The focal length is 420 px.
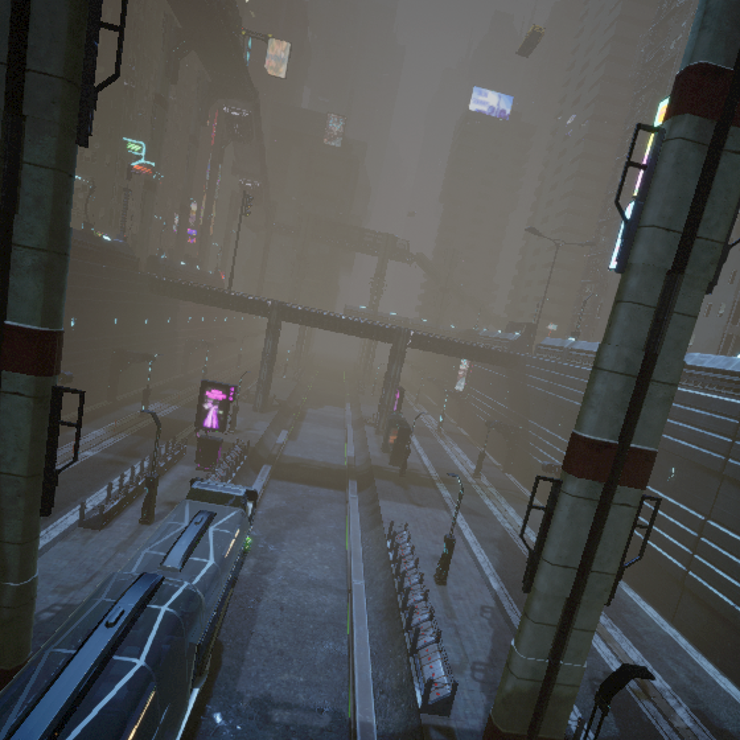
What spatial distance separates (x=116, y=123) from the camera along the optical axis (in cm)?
4958

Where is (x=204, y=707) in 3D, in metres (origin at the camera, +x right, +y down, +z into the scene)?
(-5.32, 10.86, 13.08)

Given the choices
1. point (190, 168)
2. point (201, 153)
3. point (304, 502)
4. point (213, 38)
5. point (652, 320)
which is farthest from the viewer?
point (201, 153)

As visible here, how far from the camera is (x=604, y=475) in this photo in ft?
36.3

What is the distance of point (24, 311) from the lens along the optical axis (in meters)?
9.70

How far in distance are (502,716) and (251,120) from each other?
72.9 metres

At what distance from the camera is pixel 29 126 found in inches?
366

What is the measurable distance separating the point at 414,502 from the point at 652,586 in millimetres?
14557

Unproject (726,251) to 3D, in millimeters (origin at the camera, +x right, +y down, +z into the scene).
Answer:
(8999, -2953, 10856)

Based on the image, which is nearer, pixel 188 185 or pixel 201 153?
pixel 188 185

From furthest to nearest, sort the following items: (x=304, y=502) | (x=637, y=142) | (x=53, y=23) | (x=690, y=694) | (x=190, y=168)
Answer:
(x=190, y=168)
(x=637, y=142)
(x=304, y=502)
(x=690, y=694)
(x=53, y=23)

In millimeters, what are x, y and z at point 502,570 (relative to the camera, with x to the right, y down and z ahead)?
(7462, 11314, 23318)

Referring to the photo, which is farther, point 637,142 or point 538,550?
point 637,142

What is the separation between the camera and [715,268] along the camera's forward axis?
10.6 m

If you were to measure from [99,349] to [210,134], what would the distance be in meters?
59.7

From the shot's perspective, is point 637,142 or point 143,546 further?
point 637,142

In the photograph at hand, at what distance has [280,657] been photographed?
51.2ft

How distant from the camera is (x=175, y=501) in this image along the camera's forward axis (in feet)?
76.5

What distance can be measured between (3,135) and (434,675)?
19320mm

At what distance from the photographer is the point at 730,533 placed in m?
19.4

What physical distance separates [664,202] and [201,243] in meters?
69.2

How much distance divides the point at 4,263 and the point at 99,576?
42.2ft

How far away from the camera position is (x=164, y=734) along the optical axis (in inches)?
359
